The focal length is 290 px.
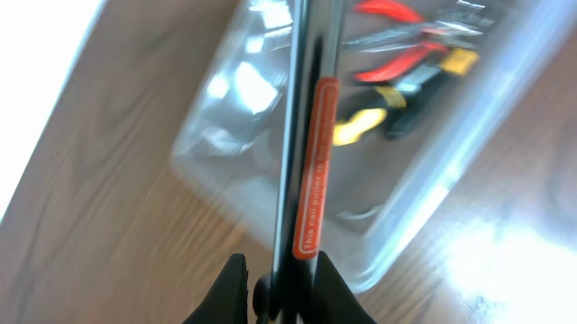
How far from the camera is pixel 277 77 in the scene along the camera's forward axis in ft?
1.031

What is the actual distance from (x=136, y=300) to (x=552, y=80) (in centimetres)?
50.3

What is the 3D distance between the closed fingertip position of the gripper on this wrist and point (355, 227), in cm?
20.9

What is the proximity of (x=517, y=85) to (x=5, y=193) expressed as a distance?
0.644 meters

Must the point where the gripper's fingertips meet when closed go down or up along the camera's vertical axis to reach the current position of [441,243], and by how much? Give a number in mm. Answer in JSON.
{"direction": "down", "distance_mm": 41}

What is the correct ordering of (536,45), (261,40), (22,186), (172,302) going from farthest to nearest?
1. (22,186)
2. (172,302)
3. (261,40)
4. (536,45)

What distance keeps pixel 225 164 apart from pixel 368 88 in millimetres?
173

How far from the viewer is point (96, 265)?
0.394 m

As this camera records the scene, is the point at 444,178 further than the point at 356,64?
No

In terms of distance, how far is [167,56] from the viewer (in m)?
0.356

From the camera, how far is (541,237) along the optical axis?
24.6cm

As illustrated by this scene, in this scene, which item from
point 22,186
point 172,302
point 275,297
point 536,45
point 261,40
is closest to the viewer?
point 275,297

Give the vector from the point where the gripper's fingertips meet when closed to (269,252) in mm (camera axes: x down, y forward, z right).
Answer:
(64, 223, -23)

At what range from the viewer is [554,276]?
0.244 metres

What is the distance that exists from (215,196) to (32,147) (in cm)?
29.6

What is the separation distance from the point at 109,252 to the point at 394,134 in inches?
15.17

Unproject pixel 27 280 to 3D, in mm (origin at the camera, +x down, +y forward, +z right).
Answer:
(176, 434, -394)

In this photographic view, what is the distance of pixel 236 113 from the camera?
12.95 inches

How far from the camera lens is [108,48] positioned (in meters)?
0.382

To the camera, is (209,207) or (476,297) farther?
(209,207)

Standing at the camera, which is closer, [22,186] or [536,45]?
[536,45]

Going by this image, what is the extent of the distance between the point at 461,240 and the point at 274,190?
185mm

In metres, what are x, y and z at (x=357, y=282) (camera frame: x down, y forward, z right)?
(0.119, 0.291, 0.067)

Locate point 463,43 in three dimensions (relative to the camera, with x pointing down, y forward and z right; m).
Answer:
(-0.108, 0.262, 0.156)

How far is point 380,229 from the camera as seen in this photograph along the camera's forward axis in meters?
0.285

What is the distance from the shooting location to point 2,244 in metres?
0.450

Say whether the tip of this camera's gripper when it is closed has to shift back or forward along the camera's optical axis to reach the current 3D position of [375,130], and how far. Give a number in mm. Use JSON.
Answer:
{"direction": "forward", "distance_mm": 190}
